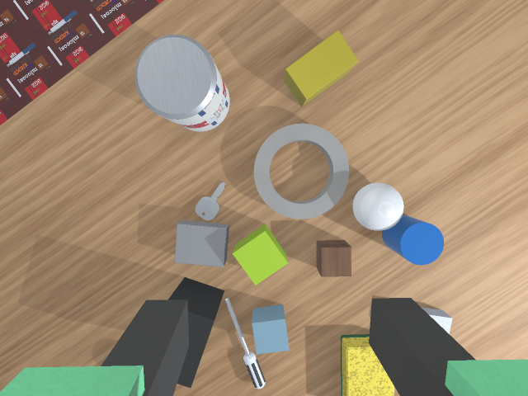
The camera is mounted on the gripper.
Getting the TCP in line with the box at (x=198, y=322) takes 67 millimeters to the left and 124 millimeters down.
Counting only the direction the gripper points, the box at (x=201, y=243) is ahead of the jaw tips by 265 millimeters.
To aim the arm at the can at (x=181, y=82), jog it 71 millimeters to the left and 114 millimeters up.
Between the ball and the point at (x=355, y=132), the end effector is closest to the ball.
